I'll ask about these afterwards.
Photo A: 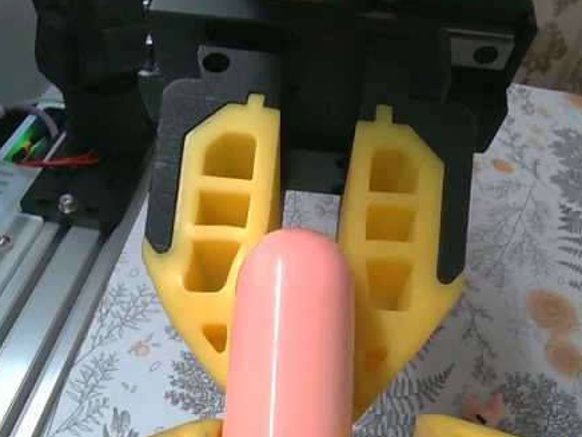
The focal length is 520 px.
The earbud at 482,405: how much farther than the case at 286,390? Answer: 237 millimeters
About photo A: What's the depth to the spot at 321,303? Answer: 84 millimeters
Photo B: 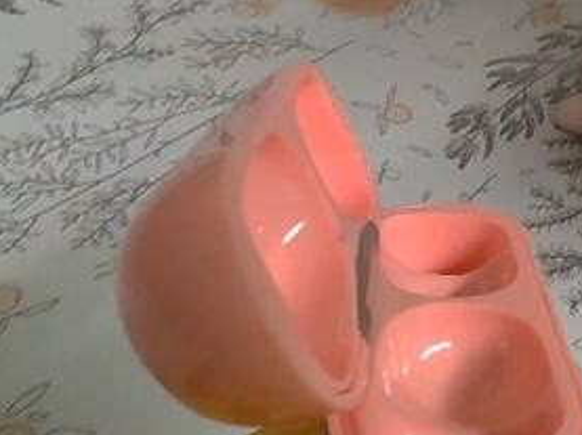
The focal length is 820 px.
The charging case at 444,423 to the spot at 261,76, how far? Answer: 231 millimeters
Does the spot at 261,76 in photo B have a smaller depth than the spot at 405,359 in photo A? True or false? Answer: false
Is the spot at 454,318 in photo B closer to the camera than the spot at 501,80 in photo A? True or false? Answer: true
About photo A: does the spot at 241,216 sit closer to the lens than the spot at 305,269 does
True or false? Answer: false
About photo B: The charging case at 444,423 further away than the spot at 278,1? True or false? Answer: false
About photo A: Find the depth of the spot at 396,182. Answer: 118 millimeters
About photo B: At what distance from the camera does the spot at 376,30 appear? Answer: 308 millimeters
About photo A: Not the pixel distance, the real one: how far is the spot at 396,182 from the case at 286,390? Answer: 58 millimeters
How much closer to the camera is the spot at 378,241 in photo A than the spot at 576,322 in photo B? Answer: 108 millimeters
